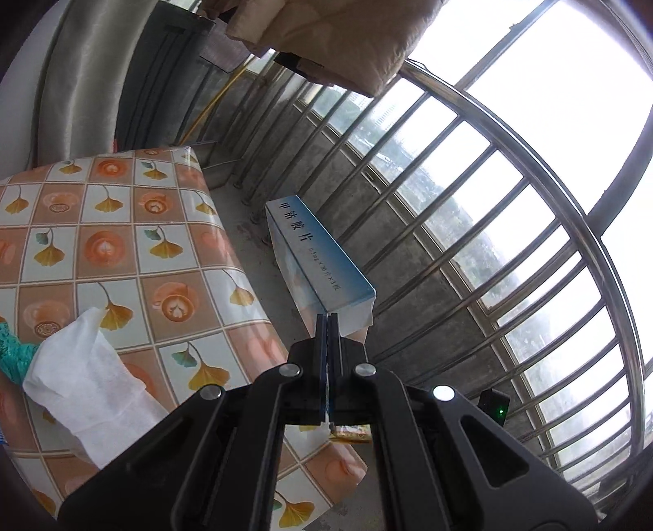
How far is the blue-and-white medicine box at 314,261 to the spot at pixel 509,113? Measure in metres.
About 1.114 metres
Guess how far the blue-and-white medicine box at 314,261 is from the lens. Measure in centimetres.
About 14.7 centimetres
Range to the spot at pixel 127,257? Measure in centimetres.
About 26.6 centimetres
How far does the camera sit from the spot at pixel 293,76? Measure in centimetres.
About 109.3 centimetres
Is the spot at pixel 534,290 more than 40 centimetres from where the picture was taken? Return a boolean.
True
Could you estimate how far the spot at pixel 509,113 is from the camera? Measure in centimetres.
About 69.6 centimetres
